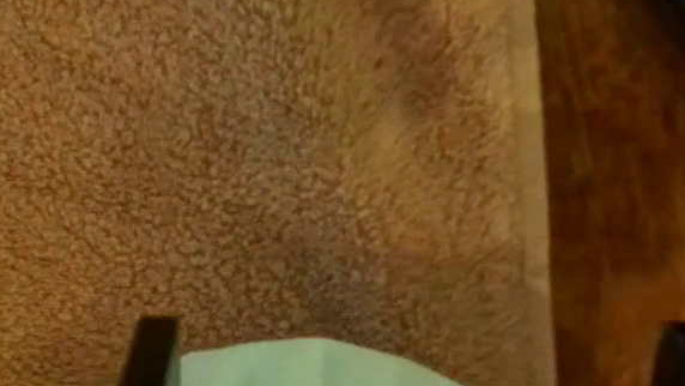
| camera range to the tan towel at (73, 121) (mm) | 241 |
| est. distance point (242, 218) to the tan towel at (73, 121) (mm) | 56 |
| depth of point (61, 206) (mm) | 245 |
| range to point (399, 281) (mm) | 226 |
| depth to point (242, 218) (mm) | 233 |
| point (97, 269) depth value (mm) | 245 |
